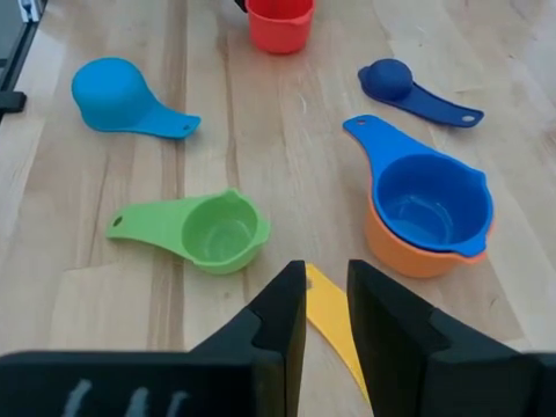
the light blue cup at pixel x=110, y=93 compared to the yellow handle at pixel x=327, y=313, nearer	The yellow handle.
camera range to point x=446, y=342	0.060 m.
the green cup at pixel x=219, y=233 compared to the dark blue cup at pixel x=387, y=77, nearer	The green cup.
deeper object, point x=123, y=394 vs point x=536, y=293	Point x=536, y=293.
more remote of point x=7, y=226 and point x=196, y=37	Point x=196, y=37.
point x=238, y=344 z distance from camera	0.060 m.
